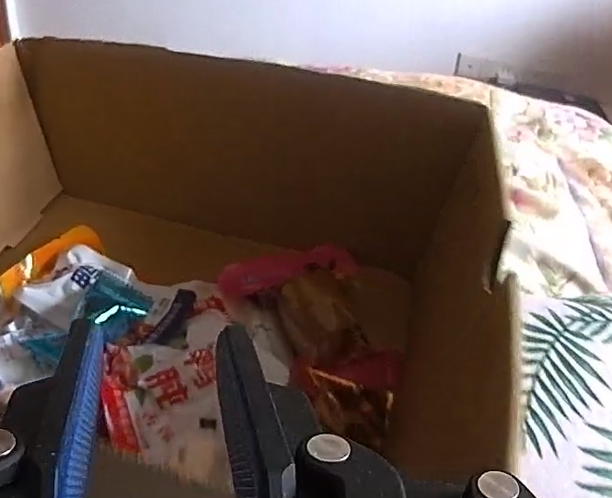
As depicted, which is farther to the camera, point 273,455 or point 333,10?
point 333,10

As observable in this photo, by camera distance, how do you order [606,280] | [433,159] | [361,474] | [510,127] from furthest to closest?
[510,127] → [606,280] → [433,159] → [361,474]

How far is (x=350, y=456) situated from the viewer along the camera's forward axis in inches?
3.19

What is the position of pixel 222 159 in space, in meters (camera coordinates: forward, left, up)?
(0.343, 0.051, 0.055)

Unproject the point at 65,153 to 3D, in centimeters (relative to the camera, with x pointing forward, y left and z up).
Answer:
(36.6, 16.6, 6.6)

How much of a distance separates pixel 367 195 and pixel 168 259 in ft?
0.430

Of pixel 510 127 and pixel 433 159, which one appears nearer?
pixel 433 159

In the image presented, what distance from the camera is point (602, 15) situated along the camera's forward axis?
168.4cm

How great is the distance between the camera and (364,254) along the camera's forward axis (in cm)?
36.2

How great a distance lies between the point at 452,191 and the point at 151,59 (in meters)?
0.190

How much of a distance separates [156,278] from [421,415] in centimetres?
18.7

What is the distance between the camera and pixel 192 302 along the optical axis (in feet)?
1.011

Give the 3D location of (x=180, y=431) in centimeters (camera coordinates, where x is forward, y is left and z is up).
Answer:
(23.7, 5.1, -8.1)

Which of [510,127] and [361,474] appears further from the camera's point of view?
[510,127]

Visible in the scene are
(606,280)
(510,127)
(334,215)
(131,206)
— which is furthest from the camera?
(510,127)

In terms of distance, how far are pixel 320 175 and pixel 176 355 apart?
13.8 centimetres

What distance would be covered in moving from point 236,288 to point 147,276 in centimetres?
6.2

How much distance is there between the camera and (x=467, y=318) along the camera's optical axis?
21.8 centimetres

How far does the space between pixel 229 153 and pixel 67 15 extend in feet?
6.553

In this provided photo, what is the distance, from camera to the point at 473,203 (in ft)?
0.867

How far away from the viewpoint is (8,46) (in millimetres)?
312

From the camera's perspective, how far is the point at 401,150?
313mm

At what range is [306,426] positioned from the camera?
0.295 ft
